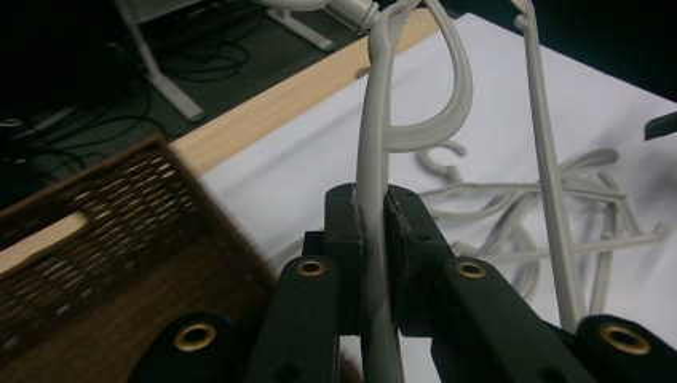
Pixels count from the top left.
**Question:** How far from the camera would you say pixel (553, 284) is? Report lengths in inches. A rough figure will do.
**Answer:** Estimated at 13 in.

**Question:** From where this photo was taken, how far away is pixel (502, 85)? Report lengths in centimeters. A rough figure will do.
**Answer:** Roughly 52 cm from the viewpoint.

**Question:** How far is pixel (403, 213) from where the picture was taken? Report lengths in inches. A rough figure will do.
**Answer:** I'd estimate 4 in.

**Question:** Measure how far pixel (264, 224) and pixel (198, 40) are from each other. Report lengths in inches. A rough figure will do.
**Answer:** ~67 in

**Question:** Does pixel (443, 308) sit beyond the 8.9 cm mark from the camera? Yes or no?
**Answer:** No

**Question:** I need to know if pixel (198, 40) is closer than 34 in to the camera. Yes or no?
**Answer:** No

